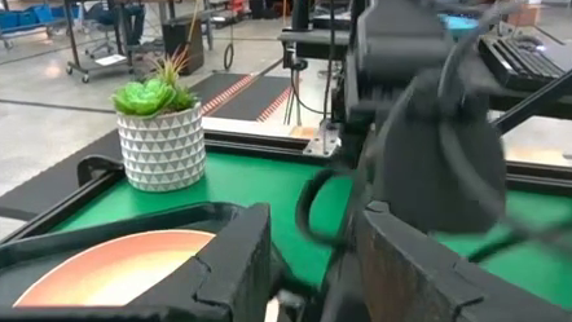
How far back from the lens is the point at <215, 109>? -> ~350.0 cm
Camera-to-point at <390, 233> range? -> ~8.7 cm
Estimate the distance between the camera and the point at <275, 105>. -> ~359.0 cm
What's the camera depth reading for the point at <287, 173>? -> ~73.3 cm
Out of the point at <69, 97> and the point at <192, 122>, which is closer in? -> the point at <192, 122>
